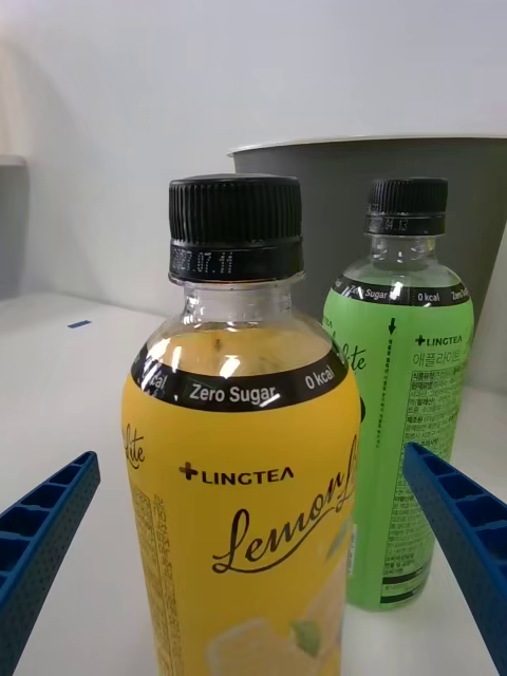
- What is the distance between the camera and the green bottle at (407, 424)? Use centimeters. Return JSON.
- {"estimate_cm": 16.7}
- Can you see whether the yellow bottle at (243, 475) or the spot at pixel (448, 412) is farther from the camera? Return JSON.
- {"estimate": "spot at pixel (448, 412)"}
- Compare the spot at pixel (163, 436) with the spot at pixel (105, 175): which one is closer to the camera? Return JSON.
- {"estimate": "spot at pixel (163, 436)"}
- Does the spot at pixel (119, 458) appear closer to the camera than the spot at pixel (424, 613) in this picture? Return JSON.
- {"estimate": false}
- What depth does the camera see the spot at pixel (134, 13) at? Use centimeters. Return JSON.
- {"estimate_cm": 53.1}
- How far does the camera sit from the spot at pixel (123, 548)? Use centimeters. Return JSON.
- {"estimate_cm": 25.0}
